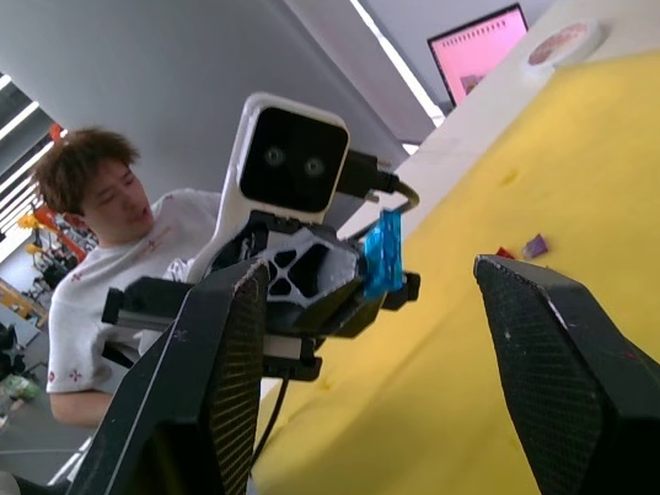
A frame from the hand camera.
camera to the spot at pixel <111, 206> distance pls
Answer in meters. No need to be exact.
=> 0.96 meters
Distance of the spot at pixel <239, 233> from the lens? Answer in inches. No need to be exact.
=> 8 inches
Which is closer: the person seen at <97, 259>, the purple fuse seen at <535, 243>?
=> the purple fuse
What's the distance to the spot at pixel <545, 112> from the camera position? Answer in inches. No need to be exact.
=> 20 inches
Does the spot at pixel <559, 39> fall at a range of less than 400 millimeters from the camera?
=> nope
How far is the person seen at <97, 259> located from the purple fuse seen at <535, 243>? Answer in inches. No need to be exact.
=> 35 inches
